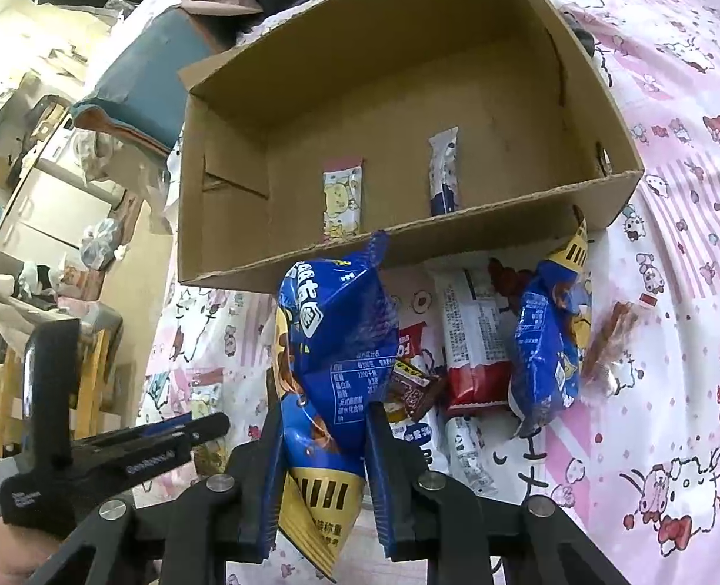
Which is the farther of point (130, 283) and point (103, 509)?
point (130, 283)

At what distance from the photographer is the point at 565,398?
5.33 inches

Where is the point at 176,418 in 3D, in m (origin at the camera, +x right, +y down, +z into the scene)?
(-0.141, 0.096, 0.242)

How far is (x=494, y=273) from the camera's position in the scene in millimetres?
222

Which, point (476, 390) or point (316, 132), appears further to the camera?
point (316, 132)

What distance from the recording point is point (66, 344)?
5.73 inches

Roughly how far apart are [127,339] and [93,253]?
87.2 cm

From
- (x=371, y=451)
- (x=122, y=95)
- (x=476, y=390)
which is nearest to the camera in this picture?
(x=371, y=451)

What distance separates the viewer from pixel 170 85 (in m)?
0.548

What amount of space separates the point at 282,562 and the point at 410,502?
20.1 cm

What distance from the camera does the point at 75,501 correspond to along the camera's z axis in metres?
0.117

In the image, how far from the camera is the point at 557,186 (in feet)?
0.691

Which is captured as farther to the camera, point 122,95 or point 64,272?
point 64,272

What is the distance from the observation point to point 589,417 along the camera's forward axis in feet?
0.521

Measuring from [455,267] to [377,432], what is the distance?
15.3 cm

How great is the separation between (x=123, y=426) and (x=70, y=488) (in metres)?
1.477

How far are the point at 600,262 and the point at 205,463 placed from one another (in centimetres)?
32.7

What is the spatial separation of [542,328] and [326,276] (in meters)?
0.094

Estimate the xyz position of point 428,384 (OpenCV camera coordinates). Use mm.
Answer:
(38, 50, 192)

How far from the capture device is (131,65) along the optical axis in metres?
0.460

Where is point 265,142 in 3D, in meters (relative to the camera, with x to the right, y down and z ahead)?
(-0.093, -0.155, 0.341)

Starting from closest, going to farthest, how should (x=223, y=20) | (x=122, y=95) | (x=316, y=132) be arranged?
(x=316, y=132)
(x=122, y=95)
(x=223, y=20)

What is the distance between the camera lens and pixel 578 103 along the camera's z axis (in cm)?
16.1
